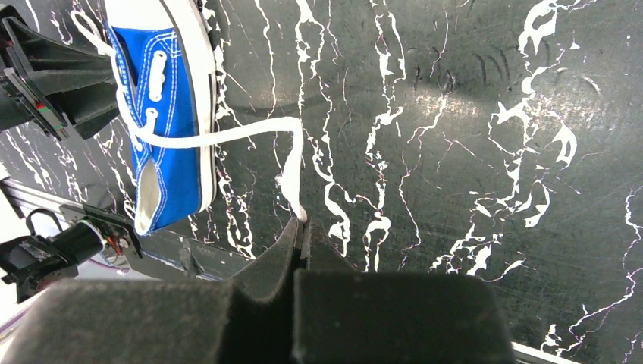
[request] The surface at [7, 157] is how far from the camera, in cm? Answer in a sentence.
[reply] Along the camera's viewing axis, the surface at [7, 157] is 61.4 cm out.
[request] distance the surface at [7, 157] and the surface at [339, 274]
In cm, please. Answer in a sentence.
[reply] The distance from the surface at [7, 157] to the surface at [339, 274] is 83.3 cm.
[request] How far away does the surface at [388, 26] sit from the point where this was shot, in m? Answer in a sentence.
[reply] From the lens, the surface at [388, 26] is about 0.218 m away.
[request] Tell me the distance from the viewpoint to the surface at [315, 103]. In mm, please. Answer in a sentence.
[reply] In camera coordinates, the surface at [315, 103] has a depth of 271 mm.
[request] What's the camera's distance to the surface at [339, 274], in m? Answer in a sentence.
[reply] From the viewpoint of this photo, the surface at [339, 274] is 0.035 m away.
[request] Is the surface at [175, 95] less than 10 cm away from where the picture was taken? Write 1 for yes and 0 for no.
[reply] 0
